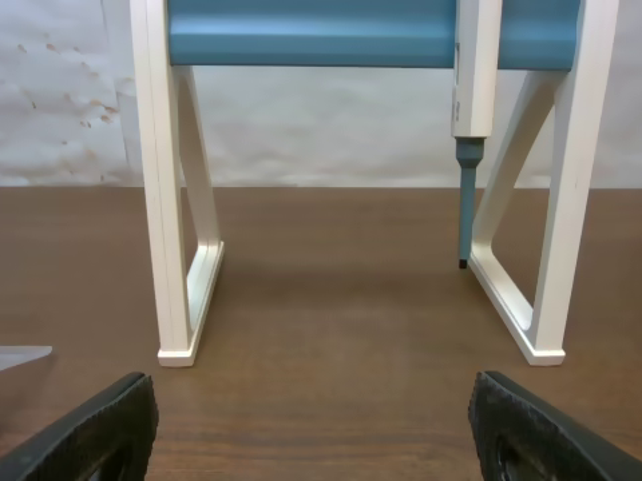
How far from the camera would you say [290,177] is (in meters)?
0.617

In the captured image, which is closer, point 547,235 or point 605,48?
point 605,48

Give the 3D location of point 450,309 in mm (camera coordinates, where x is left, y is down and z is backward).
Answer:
(-115, 62, -393)

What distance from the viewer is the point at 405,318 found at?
0.380 meters

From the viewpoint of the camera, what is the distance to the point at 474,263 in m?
0.445

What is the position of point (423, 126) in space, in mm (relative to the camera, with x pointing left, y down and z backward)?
(-138, -154, -594)

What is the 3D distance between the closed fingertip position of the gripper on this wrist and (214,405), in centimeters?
22.5

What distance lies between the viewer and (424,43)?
27.2cm

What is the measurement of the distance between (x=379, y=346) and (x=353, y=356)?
2.4 centimetres

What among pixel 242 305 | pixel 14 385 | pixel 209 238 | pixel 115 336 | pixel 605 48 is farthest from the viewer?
pixel 209 238

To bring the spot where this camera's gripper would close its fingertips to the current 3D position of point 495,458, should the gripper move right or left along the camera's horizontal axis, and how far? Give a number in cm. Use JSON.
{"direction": "right", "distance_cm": 3.6}

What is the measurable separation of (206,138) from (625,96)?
57.2cm

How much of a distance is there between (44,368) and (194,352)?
11.0 cm

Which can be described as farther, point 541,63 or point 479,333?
point 479,333

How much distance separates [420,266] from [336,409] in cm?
20.1

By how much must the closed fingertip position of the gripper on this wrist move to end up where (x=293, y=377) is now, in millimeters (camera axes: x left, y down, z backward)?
(19, 69, -221)

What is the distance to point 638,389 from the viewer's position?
319 mm

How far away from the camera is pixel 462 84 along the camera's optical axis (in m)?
0.267

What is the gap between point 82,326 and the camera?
36.0 cm

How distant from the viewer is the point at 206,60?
0.900 feet

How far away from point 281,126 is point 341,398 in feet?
1.281

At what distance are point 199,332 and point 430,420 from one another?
0.187 m

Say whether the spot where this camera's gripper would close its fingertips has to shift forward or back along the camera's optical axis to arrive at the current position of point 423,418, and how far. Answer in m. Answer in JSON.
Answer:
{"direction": "forward", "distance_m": 0.193}

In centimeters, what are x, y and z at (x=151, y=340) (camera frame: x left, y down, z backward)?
(13.6, 8.0, -34.8)

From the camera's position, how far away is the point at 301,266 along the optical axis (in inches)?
17.60

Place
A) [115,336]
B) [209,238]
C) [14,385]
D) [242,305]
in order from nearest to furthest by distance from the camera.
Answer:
[14,385] < [115,336] < [242,305] < [209,238]

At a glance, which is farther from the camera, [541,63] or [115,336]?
[115,336]
